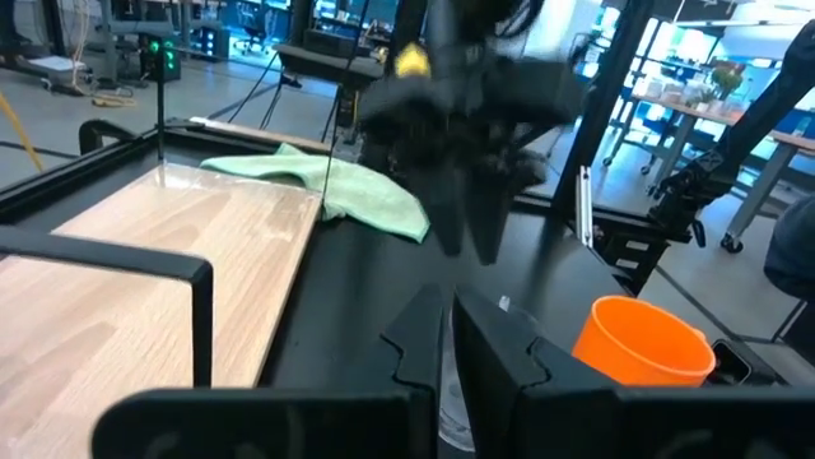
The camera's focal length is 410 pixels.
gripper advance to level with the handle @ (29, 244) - 6 mm
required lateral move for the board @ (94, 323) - left
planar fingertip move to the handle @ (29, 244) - left: 113 mm; up: 15 mm
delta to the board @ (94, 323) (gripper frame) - left: 215 mm; down: 89 mm; forward: 131 mm
